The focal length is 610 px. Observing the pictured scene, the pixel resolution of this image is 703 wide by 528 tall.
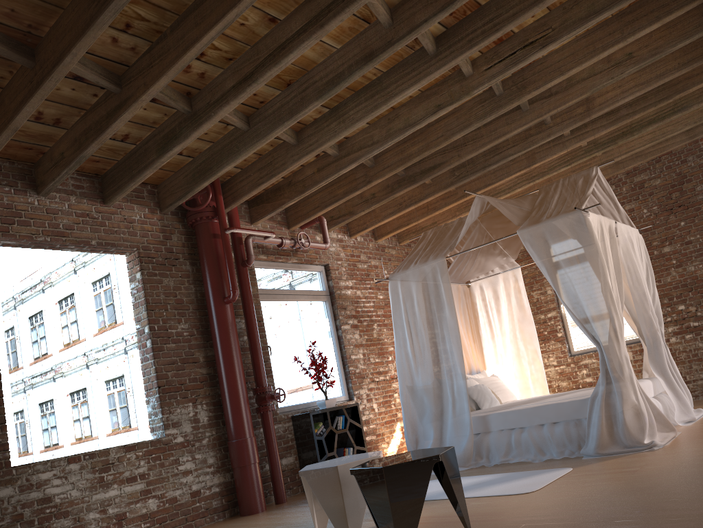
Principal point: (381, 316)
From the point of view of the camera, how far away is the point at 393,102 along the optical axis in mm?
5094

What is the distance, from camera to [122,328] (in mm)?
25739

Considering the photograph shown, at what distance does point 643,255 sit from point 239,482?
15.9ft

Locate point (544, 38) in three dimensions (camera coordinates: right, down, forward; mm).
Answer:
(1293, -2223, 4857)

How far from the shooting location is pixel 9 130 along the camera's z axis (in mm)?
4193

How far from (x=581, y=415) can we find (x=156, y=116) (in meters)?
4.43

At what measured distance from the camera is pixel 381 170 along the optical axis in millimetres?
6607

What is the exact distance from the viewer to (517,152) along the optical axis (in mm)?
6897

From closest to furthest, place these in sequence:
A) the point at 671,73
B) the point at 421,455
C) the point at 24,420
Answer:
the point at 421,455 < the point at 671,73 < the point at 24,420

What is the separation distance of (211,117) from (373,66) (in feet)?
4.25

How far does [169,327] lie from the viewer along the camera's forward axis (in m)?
5.86

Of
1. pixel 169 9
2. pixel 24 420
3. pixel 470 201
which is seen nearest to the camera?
pixel 169 9

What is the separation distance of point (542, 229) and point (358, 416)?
3162mm

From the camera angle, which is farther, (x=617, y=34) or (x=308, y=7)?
(x=617, y=34)

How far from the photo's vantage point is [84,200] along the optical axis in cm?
549

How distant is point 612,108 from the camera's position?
6816mm

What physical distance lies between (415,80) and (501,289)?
3.51 metres

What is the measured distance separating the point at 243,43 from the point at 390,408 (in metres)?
5.18

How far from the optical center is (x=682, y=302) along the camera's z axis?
807 cm

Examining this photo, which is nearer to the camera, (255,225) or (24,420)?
(255,225)

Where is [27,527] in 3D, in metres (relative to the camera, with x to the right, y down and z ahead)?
(-2.64, 1.58, 4.52)

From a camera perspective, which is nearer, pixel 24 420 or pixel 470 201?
pixel 470 201

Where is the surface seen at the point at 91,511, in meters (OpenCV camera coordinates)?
(-2.34, 1.57, 4.90)
